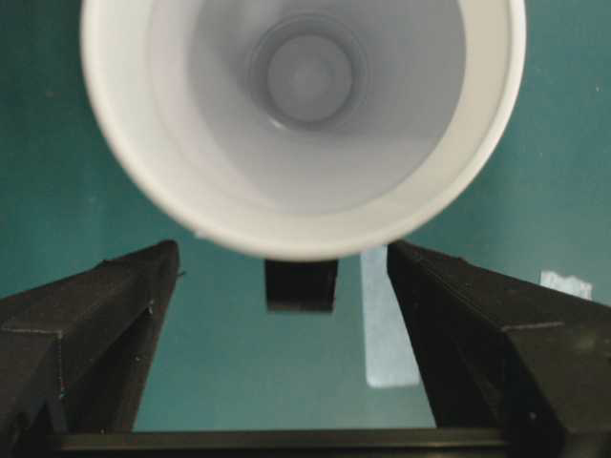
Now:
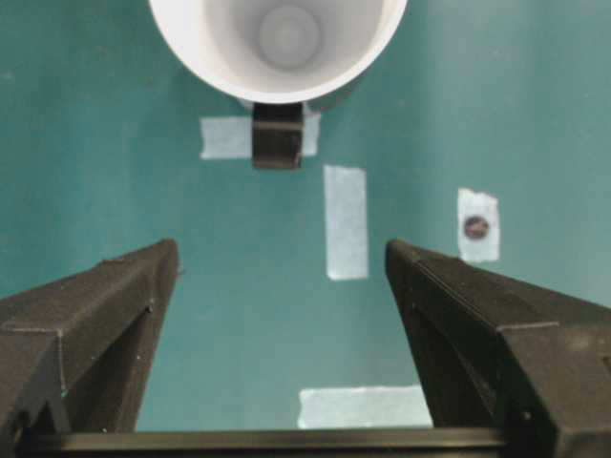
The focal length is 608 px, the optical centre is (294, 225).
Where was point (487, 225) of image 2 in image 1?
hidden
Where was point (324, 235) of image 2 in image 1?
[360, 333]
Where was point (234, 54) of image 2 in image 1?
[232, 119]
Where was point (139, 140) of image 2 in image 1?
[113, 218]
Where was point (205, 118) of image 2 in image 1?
hidden
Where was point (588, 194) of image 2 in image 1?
out of view
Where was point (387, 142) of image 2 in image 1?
[443, 213]
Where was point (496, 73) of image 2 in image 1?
[594, 117]
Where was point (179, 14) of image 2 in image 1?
[143, 102]
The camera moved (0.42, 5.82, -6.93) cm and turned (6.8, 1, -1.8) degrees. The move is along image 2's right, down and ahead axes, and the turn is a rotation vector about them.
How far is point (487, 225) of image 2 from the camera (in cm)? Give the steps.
In image 1: hidden, so can't triangulate
Depth ≈ 27.1 cm
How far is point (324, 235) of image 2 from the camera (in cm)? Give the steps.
In image 1: (360, 333)
Lens distortion: small
Corrected for the turn = (360, 333) rotated by (-6.8, -1, 1.8) degrees = (346, 411)
Shift in y = 411 - 235 = 176 px
Pixels from centre = 411 - 225 = 186 px
Depth = (focal length · move down - pixels from centre · move ahead) / shift = (608 · 5.82 - 186 · (-6.93)) / 176 = (3538.56 - (-1288.98)) / 176 = 4827.54 / 176 = 27.4 cm
